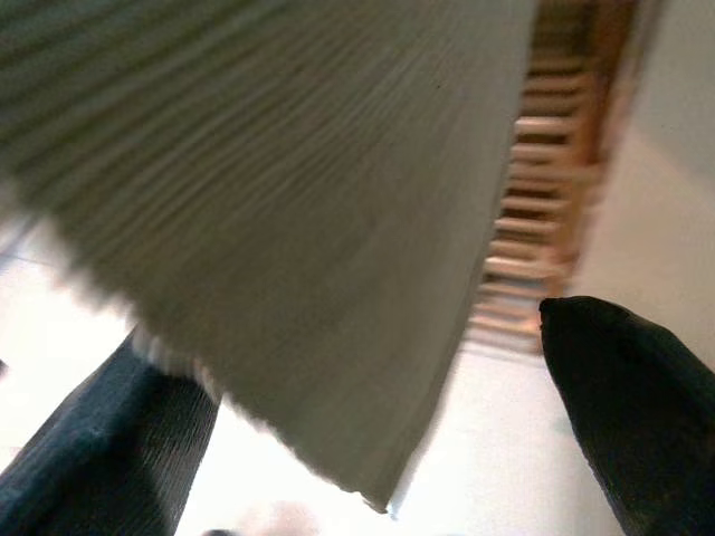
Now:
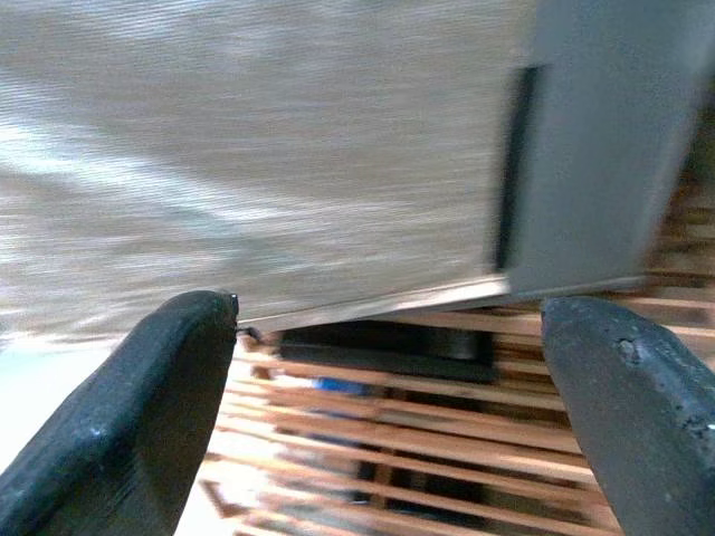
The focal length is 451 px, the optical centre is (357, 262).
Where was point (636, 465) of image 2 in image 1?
on the gripper
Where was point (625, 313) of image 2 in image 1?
on the gripper
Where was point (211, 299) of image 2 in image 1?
on the gripper
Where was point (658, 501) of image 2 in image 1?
on the gripper
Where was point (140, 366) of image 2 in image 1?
on the gripper
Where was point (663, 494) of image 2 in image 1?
on the gripper
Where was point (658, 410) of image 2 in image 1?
on the gripper
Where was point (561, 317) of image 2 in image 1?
on the gripper
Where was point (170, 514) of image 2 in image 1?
on the gripper
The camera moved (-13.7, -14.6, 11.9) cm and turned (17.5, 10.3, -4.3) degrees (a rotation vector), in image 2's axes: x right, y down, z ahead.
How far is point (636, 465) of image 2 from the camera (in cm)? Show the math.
Match in image 1: it moves with the camera, so can't triangulate
Estimated depth ≈ 6.9 cm
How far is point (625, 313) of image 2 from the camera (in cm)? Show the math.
Match in image 1: it moves with the camera, so can't triangulate
Estimated depth ≈ 7.9 cm
